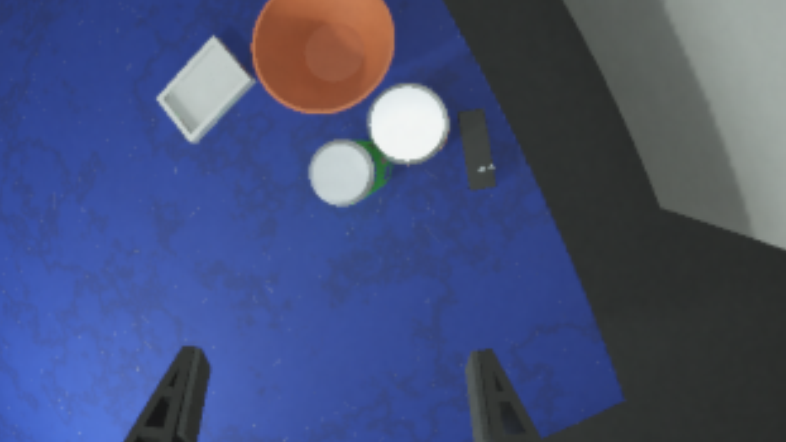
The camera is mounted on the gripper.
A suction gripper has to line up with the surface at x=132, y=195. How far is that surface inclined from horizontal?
Around 0°.

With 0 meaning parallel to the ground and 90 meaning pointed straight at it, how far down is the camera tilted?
Around 79°.

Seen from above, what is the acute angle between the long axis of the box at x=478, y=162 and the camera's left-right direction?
Around 80°.

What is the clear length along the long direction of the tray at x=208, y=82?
Around 3.5 inches.

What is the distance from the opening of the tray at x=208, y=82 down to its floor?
Around 0.4 inches.

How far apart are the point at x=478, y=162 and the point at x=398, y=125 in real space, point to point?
Around 5.0 inches.

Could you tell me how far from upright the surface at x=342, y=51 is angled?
Around 90°.

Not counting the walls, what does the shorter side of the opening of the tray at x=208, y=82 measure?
Around 2.3 inches.

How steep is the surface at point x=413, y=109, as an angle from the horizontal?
Around 0°.

